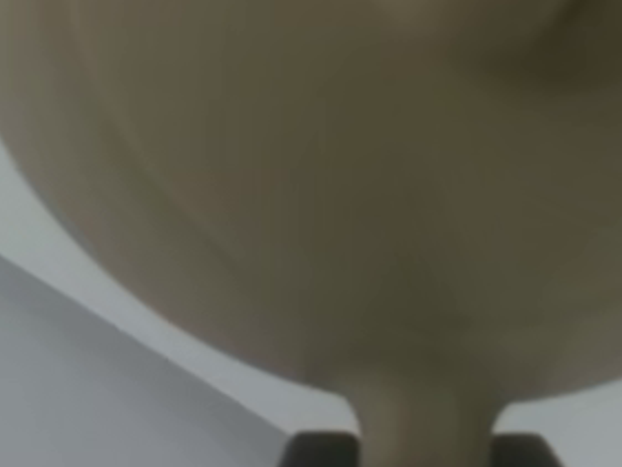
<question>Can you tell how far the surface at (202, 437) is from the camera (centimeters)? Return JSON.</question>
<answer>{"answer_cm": 41.2}</answer>
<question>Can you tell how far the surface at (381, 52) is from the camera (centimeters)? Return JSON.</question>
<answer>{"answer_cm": 10.4}</answer>
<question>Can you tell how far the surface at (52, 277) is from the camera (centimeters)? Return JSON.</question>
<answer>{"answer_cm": 38.8}</answer>
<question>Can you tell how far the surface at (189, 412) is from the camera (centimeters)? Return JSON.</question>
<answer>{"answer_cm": 41.0}</answer>
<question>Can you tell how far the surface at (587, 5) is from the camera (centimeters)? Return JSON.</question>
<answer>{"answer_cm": 10.3}</answer>
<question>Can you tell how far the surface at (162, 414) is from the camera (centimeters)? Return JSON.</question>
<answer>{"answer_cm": 40.7}</answer>
